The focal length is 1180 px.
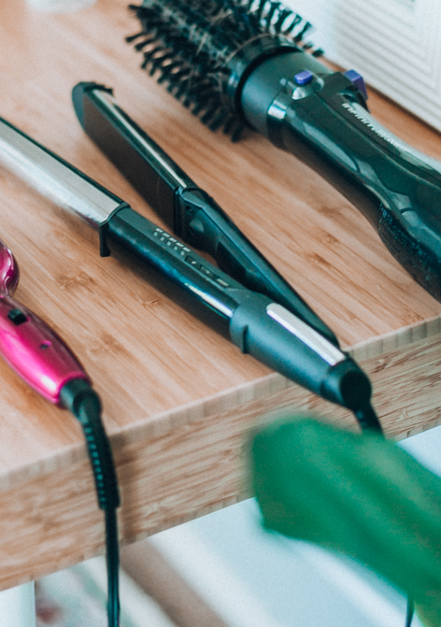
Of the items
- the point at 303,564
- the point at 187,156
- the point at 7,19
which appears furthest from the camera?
the point at 303,564

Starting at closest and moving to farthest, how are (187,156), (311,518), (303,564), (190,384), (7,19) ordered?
(311,518), (190,384), (187,156), (7,19), (303,564)

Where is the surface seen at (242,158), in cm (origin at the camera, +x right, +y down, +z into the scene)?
(1, -8, 63)

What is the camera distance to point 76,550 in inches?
19.4

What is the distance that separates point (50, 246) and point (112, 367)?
96 mm

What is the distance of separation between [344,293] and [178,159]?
0.46ft

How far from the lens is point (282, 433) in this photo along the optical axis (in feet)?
0.89

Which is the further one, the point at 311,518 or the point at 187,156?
the point at 187,156

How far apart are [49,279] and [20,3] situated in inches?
11.9

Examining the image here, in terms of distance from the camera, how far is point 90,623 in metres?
1.20

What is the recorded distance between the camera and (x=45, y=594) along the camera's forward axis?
122cm

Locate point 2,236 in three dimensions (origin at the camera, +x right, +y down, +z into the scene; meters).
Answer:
(-0.11, -0.04, 0.57)

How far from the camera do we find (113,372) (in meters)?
0.49

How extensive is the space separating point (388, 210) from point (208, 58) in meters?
0.15

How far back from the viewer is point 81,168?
24.3 inches

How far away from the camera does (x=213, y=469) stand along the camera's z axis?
51 cm

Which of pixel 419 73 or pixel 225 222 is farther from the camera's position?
pixel 419 73

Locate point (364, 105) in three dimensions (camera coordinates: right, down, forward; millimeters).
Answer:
(72, -104, 582)

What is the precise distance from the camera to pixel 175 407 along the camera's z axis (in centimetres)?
48

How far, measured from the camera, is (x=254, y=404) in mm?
498

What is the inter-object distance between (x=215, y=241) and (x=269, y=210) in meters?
0.07

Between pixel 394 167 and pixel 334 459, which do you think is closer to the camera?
pixel 334 459
